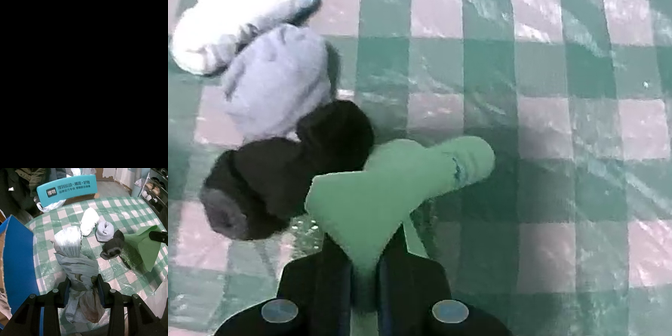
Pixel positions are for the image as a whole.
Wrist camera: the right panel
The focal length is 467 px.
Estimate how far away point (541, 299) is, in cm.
20.0
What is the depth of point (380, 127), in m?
0.24
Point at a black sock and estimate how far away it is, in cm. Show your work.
Location: (289, 183)
Edges: (206, 215), (374, 133)
Size in pixels = √((374 - 206)² + (215 - 133)²) = 187 px
Real size ≈ 8.6 cm
Distance = focal length × real size / size in pixels = 467 × 8.6 / 187 = 21.5 cm
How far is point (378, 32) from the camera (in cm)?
26.3
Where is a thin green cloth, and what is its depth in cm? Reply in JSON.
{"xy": [380, 206], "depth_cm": 11.0}
